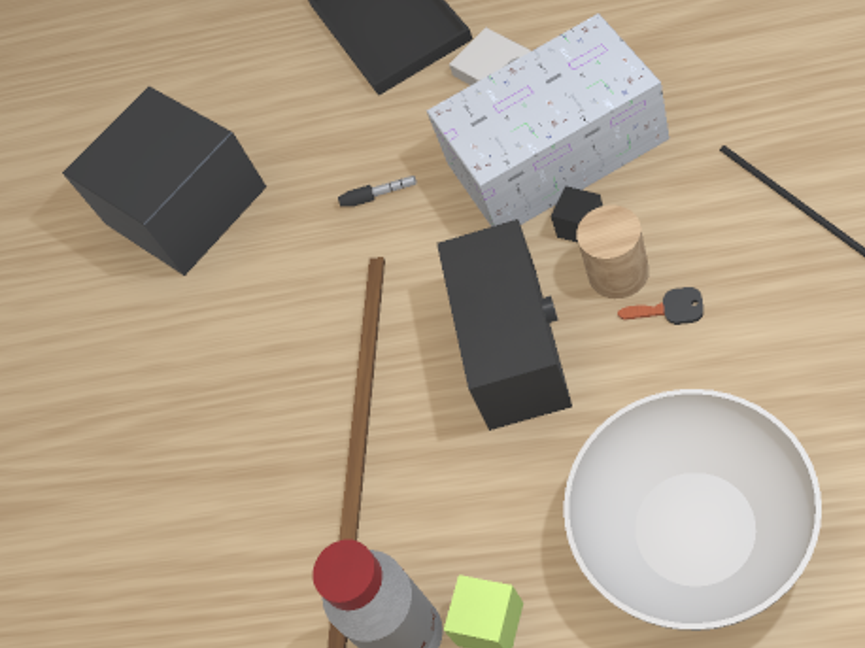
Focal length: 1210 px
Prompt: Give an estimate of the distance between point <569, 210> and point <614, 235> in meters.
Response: 0.051m

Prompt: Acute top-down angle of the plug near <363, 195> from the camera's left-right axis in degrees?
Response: 10°

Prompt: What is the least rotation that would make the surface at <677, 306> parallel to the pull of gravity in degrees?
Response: 89°

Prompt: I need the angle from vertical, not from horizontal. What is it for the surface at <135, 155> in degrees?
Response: 90°

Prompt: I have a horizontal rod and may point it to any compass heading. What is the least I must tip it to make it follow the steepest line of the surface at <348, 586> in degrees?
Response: 1°

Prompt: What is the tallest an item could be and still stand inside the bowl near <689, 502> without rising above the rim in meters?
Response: 0.036m

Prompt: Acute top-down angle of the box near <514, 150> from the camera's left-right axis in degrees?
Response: 27°

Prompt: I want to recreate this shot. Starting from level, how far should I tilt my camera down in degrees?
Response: 56°

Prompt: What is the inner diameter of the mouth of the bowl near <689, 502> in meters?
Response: 0.122m

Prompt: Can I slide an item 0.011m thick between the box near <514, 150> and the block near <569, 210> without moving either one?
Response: nope

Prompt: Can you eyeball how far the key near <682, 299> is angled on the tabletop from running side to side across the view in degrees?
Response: 0°

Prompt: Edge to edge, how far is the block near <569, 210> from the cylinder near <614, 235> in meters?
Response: 0.008m

